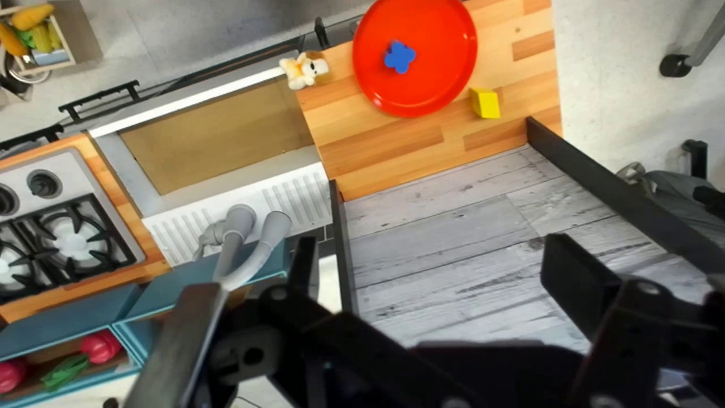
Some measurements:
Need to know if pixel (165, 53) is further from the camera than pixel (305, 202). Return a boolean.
True

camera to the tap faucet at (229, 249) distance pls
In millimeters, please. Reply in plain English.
The camera is 593 mm from the tap faucet at (229, 249).

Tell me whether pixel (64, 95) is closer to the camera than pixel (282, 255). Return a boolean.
False

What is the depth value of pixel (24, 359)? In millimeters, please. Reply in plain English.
The camera is 725 mm from pixel (24, 359).

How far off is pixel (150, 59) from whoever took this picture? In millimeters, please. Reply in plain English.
Around 1126 mm.

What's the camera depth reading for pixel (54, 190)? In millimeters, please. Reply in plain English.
That's 644 mm.

